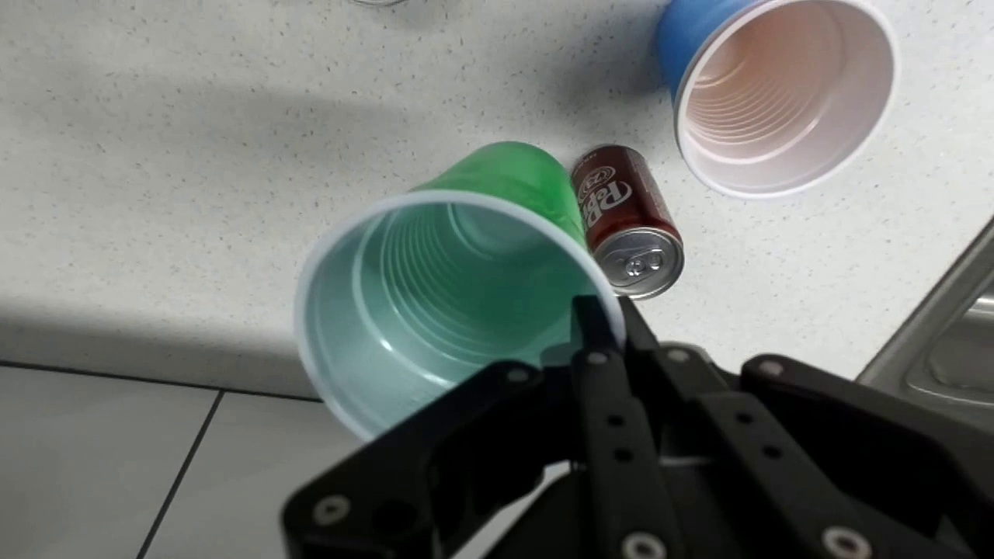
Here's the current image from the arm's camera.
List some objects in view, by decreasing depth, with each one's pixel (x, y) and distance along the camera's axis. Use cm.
stainless steel sink: [941, 359], 51.1 cm
Dr Pepper soda can: [630, 231], 31.8 cm
blue plastic cup: [771, 98], 31.5 cm

